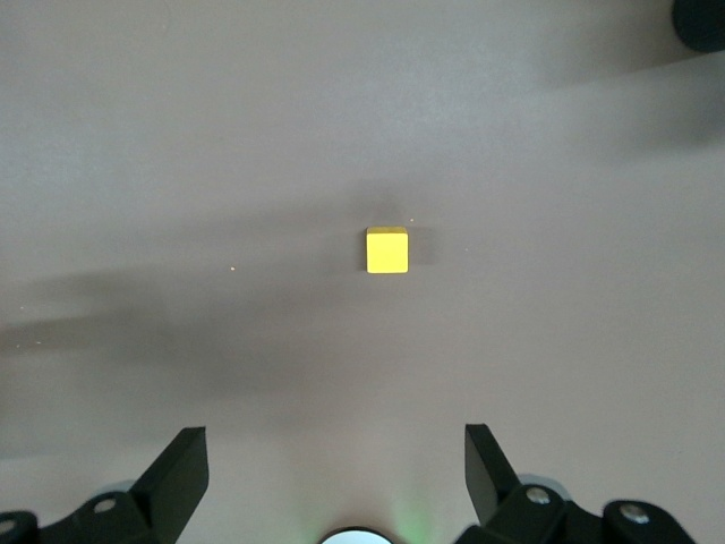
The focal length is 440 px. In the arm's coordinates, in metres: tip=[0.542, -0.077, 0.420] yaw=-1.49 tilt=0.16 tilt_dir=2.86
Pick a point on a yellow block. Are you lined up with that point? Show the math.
Yellow block: at (386, 243)
Going straight down, the gripper lands at: (370, 241)
Gap right in the picture ≈ 0.020 m
Gap up in the picture ≈ -0.003 m
Picture right, in the arm's axes = (cos(yaw), sin(yaw)) = (cos(-1.49), sin(-1.49)) = (0.081, -0.997)
Picture up, in the arm's axes = (-sin(yaw), cos(yaw)) = (0.997, 0.081)
Move = gap right · picture right + gap up · picture up = 0.020 · (0.081, -0.997) + (-0.003) · (0.997, 0.081) = (-0.001, -0.020) m
New position = tip + move = (0.542, -0.077) + (-0.001, -0.020) = (0.541, -0.097) m
Length of the move = √((-0.001)² + (-0.020)²) = 0.02002 m
Lined up (within 0.02 m)? 0.02002 ≥ 0.02, so no
